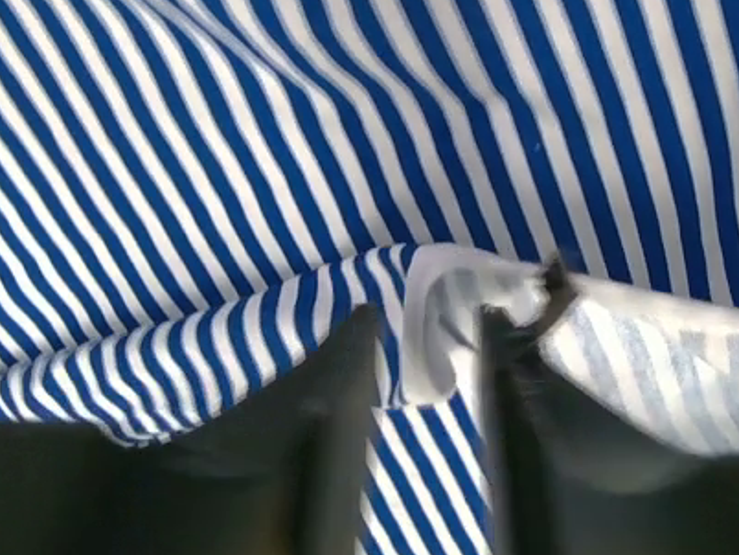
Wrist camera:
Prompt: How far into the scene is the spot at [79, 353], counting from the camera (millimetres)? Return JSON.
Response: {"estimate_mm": 226}

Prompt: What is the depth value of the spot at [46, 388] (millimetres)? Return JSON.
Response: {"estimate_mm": 233}

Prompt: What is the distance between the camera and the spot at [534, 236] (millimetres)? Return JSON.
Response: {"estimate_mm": 167}

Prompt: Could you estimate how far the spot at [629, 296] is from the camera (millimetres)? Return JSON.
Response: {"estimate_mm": 154}

